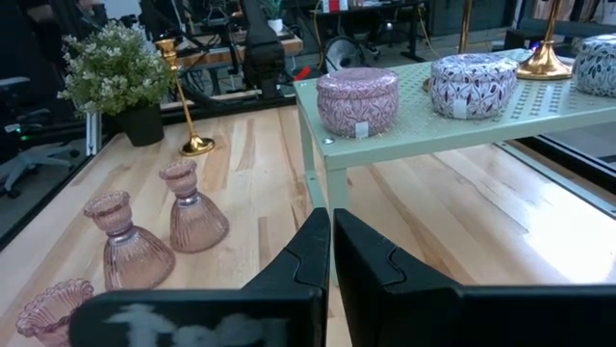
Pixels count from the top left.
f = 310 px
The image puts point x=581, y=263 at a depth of 27.8 cm.
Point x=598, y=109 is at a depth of 23.6 cm.
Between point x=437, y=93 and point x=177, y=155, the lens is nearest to point x=437, y=93.
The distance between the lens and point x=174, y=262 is 33.6 cm.
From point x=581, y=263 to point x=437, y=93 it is 20.5 cm.
